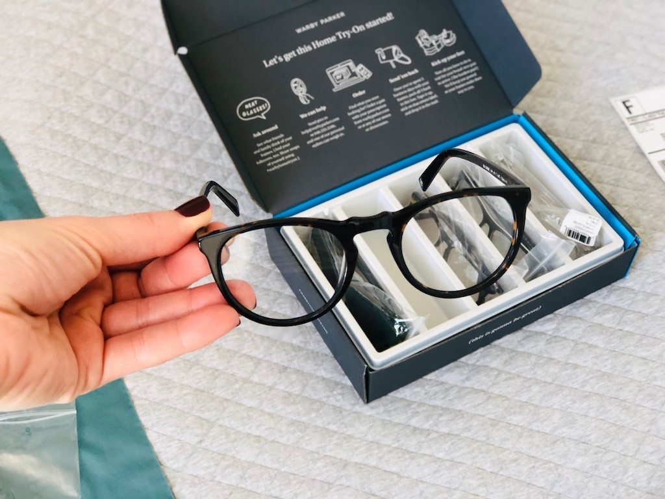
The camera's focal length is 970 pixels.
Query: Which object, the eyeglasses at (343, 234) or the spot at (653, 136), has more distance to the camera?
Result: spot at (653, 136)
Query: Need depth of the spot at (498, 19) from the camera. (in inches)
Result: 17.1
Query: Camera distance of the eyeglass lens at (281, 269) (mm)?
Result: 426
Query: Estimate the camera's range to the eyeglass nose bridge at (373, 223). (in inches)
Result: 14.9
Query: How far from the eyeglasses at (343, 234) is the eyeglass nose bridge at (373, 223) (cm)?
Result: 1.3
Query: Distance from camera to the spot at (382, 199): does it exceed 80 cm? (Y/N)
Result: N
